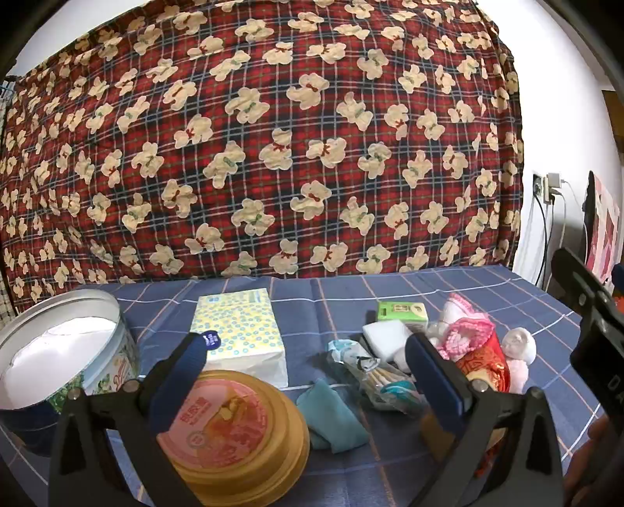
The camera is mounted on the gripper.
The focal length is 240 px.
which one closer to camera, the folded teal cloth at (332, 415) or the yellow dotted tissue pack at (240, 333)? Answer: the folded teal cloth
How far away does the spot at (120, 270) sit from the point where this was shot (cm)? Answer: 43.3 centimetres
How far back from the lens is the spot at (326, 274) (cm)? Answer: 49.5 centimetres
